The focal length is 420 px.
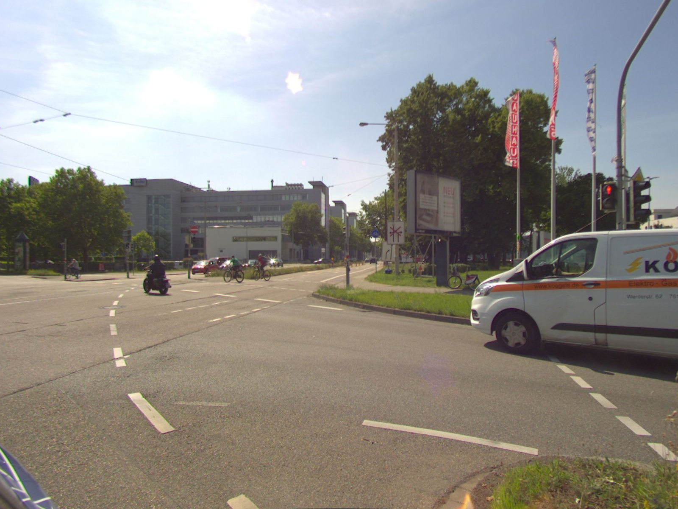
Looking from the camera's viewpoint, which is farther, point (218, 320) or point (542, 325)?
point (218, 320)

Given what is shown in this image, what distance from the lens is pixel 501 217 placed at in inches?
1752

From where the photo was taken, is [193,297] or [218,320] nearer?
[218,320]

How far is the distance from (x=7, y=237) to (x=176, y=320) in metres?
64.8

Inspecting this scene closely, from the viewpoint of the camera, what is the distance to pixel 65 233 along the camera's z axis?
204ft

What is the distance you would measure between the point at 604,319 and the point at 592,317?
14 cm

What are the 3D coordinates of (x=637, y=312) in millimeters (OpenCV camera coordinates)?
(4041, 766, 5688)

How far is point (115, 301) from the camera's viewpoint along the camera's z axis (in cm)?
1491

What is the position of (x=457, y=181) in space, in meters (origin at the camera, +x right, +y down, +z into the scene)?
(5.98, -3.55, 21.20)

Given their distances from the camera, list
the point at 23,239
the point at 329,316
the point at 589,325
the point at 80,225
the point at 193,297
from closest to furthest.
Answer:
the point at 589,325
the point at 329,316
the point at 193,297
the point at 23,239
the point at 80,225

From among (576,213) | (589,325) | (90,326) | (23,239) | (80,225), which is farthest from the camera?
(80,225)

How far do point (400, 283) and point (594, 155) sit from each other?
13015mm

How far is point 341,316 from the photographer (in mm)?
10944

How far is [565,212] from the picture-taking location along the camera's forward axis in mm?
38446

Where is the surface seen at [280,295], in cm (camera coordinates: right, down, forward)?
(-246, 166, 1783)

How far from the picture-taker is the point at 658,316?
5529 mm

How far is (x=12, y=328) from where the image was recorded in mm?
8925

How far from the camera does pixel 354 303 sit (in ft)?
45.1

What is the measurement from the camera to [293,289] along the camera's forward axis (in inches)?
841

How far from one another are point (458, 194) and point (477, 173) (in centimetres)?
2426

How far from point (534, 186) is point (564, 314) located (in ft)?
131

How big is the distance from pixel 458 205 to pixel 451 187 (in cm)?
100

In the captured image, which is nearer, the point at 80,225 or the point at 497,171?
the point at 497,171
